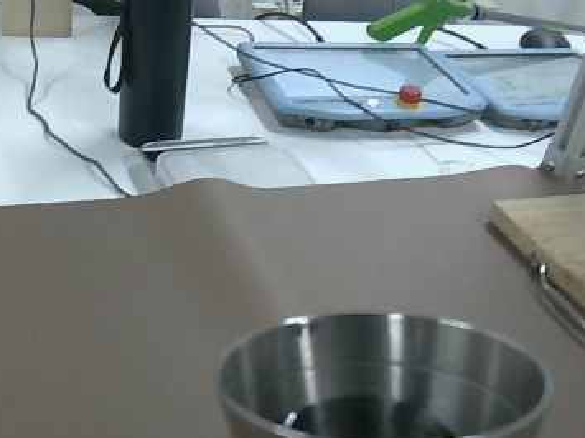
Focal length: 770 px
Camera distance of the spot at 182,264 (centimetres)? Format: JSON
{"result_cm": 49.1}
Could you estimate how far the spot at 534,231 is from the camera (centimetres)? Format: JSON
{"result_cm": 56.2}
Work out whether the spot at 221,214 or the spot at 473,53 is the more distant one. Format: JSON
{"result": "spot at 473,53"}
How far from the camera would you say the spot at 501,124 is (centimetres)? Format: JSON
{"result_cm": 102.5}
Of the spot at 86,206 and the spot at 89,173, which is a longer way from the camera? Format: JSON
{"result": "spot at 89,173"}
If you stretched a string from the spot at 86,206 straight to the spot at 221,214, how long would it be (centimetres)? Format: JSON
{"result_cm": 9.2}
